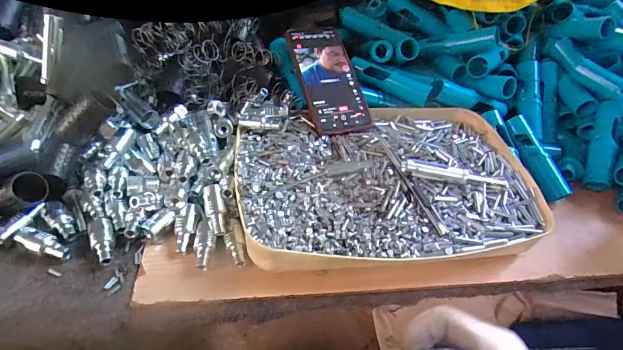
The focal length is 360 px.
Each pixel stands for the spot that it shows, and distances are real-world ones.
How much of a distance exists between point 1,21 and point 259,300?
0.446m

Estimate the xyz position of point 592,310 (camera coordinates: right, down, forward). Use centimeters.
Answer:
(44.7, 21.5, 57.7)

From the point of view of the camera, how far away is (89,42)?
0.443 metres

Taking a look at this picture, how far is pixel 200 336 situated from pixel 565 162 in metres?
0.821

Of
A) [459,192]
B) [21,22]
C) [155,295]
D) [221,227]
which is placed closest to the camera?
[155,295]

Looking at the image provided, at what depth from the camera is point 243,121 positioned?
17.40 inches

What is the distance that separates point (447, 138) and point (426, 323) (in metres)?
0.290

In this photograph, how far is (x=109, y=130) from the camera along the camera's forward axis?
42.8 centimetres

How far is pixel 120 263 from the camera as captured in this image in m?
0.361

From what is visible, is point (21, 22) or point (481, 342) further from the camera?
point (21, 22)

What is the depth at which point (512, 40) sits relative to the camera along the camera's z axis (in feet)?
1.885

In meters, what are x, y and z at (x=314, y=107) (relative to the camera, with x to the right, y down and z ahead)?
(0.004, -0.085, 0.456)

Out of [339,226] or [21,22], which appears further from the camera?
[21,22]

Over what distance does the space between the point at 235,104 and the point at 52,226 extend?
243 millimetres

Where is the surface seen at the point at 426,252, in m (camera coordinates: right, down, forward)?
(0.110, 0.074, 0.347)

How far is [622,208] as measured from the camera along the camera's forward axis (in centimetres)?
47.4

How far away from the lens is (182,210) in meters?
0.385

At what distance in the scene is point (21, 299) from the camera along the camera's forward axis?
33.0 cm

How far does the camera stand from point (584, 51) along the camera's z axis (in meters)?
0.533

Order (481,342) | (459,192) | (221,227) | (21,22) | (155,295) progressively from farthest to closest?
(21,22)
(459,192)
(221,227)
(155,295)
(481,342)

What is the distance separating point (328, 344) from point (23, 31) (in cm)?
83.6

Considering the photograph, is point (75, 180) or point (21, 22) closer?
point (75, 180)

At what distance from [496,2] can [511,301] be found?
474 mm
